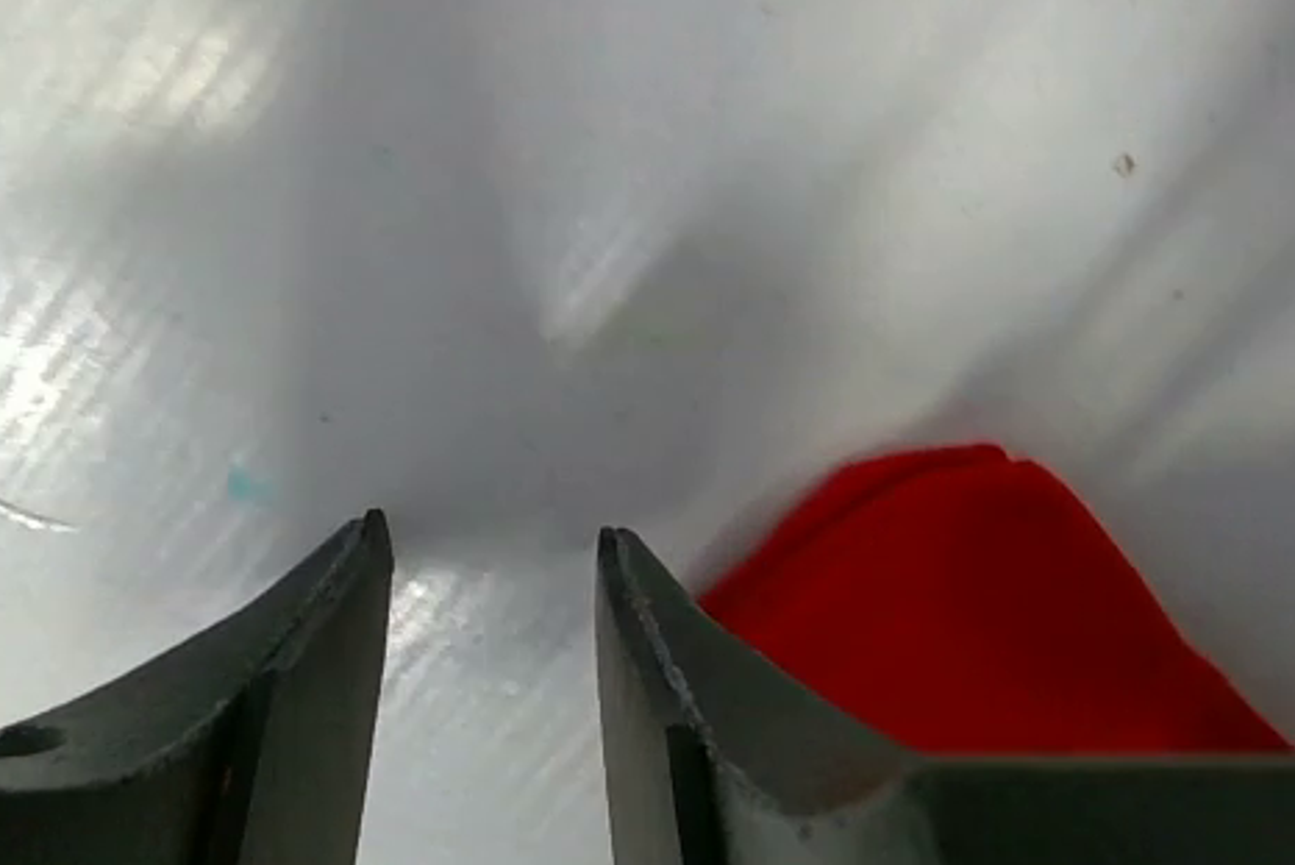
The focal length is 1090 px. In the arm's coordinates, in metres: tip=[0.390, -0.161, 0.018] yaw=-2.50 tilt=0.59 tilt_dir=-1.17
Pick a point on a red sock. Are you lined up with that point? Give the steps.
Red sock: at (943, 591)
Going straight down, the gripper lands at: (487, 531)
Gap right in the picture ~ 0.071 m
Gap up in the picture ~ -0.013 m
Picture right, in the arm's axes = (cos(yaw), sin(yaw)) = (cos(-2.50), sin(-2.50)) = (-0.801, -0.598)
Picture up, in the arm's axes = (-sin(yaw), cos(yaw)) = (0.598, -0.801)
Move = gap right * picture right + gap up * picture up = 0.071 * (-0.801, -0.598) + (-0.013) * (0.598, -0.801) = (-0.065, -0.032) m
Target = tip + move = (0.390, -0.161) + (-0.065, -0.032) = (0.325, -0.193) m
Distance to move = sqrt((-0.065)**2 + (-0.032)**2) = 0.072 m
Lined up (within 0.02 m)? 0.072 >= 0.02, so no
